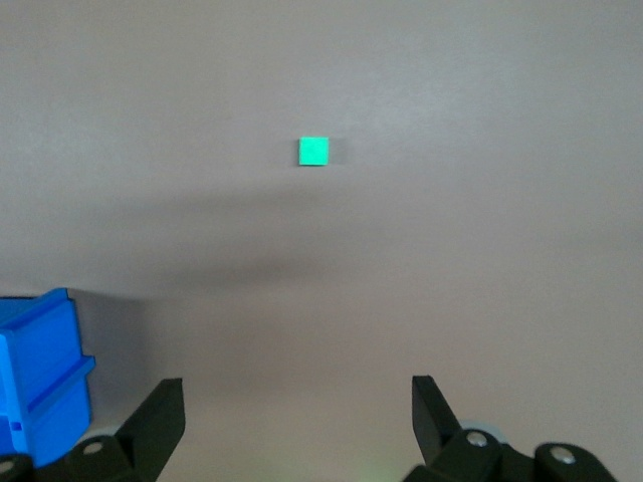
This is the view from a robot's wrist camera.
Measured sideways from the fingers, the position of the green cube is 0.001 metres right.
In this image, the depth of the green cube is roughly 0.509 metres.
